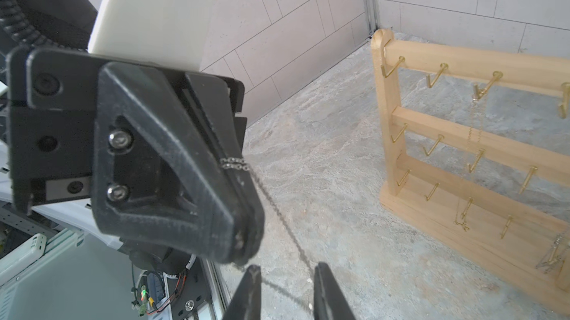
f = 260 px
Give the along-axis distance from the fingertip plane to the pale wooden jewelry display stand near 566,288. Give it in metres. ~0.123 m.
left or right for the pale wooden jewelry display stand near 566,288 Right.
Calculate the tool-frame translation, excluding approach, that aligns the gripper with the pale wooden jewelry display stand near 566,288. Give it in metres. 0.315 m to the right; 0.191 m down.
